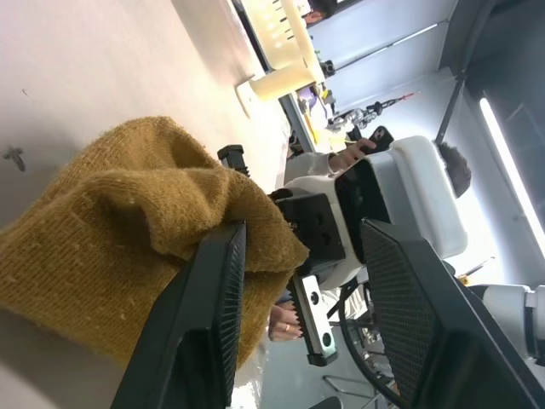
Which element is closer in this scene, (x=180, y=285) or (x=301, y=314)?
(x=180, y=285)

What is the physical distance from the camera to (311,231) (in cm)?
15.5

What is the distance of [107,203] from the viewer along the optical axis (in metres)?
0.080

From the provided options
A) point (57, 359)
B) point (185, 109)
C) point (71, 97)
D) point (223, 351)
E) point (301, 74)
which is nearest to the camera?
point (223, 351)

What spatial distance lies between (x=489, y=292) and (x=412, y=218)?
25.1 cm

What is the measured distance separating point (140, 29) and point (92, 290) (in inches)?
8.43

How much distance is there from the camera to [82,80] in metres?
0.160

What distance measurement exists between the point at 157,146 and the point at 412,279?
0.101 m

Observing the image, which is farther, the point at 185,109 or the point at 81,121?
the point at 185,109

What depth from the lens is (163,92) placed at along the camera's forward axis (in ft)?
0.768

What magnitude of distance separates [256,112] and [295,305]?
36.0 cm

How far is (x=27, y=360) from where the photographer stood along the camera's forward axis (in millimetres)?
89

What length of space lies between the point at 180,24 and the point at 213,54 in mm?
71

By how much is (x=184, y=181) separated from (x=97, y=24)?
15.1 cm

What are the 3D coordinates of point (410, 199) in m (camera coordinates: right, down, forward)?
(0.046, -0.002, 0.110)

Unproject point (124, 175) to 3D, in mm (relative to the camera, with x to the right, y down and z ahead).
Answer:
(-34, -7, 78)

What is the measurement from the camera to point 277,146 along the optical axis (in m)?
0.510

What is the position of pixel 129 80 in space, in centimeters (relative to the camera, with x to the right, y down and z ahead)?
(-8.4, -7.5, 20.0)

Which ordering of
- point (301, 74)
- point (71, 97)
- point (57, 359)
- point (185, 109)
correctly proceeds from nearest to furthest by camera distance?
1. point (57, 359)
2. point (71, 97)
3. point (185, 109)
4. point (301, 74)

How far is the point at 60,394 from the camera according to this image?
0.094 meters

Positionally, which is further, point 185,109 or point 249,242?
point 185,109

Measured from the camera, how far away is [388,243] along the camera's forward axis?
93 millimetres

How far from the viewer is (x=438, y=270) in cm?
6.9
